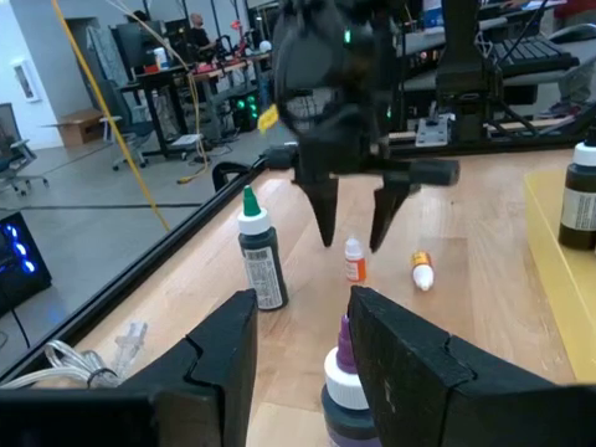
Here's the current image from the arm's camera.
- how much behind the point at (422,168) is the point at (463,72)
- 27.3 centimetres
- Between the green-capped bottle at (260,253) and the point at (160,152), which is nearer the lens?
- the green-capped bottle at (260,253)
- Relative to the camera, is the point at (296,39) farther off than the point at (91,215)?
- no
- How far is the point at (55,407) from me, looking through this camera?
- 3.3 centimetres
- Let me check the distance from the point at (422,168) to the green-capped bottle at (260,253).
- 15.7 centimetres
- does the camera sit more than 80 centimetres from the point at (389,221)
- no
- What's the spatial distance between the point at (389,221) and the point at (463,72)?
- 35.7 centimetres
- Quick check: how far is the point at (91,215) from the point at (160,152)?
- 133.6 centimetres
